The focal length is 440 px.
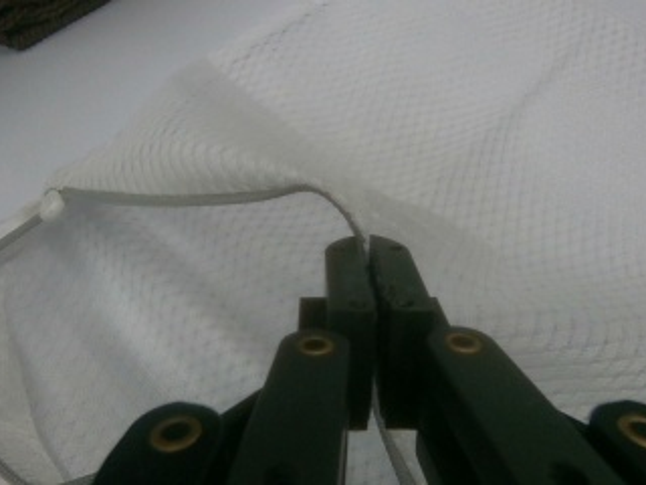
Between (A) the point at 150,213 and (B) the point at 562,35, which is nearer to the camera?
(A) the point at 150,213

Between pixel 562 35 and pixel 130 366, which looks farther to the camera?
pixel 562 35

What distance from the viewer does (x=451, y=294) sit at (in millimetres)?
192

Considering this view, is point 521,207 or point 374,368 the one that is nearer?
point 374,368

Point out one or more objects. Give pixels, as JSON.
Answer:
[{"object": "cord", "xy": [158, 199]}, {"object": "mesh bag", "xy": [550, 152]}]

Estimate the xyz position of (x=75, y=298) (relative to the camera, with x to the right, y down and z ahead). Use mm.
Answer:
(-108, 24, 191)

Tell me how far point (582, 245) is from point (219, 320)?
0.167m

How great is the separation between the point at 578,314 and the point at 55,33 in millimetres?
316

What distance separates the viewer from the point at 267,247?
201 mm

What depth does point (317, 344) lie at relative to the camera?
0.073 metres

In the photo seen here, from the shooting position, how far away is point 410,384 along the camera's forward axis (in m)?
0.078

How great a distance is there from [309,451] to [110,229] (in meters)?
0.181

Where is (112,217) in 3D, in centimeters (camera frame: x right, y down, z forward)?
(-9.8, -1.2, 20.3)

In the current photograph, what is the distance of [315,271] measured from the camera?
195mm

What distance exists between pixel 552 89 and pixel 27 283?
0.916 ft

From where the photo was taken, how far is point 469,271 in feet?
0.646

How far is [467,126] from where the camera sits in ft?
0.751

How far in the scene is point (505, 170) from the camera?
218mm
